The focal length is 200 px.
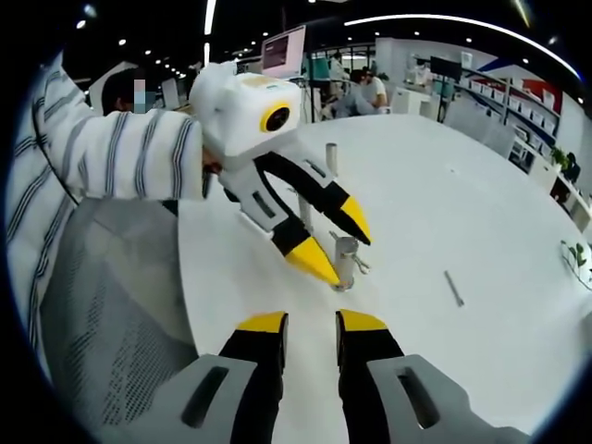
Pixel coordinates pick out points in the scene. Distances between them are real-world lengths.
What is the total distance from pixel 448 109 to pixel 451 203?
3.050ft

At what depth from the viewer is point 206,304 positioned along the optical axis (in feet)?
0.622

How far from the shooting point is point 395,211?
28.0cm

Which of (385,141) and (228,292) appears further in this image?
(385,141)

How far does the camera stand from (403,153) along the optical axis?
43.8 centimetres

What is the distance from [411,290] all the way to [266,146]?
206 millimetres

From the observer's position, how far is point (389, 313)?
17.2cm

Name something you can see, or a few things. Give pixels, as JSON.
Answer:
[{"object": "screen", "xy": [286, 52]}, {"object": "grey mesh chair", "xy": [101, 314]}]

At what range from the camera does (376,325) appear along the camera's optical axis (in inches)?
3.26

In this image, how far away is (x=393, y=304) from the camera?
179 mm

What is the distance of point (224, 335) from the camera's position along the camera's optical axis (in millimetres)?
165

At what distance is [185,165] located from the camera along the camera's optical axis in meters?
0.163

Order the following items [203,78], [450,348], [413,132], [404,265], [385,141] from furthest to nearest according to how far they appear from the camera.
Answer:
1. [413,132]
2. [385,141]
3. [404,265]
4. [450,348]
5. [203,78]

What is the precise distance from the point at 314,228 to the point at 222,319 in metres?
0.163

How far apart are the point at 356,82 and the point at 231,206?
7.153 feet

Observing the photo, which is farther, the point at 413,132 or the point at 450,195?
the point at 413,132

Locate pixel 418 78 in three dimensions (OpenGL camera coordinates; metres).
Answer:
(2.574, 3.376, -2.962)

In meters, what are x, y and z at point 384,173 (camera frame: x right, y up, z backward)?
(0.158, 0.106, -0.364)
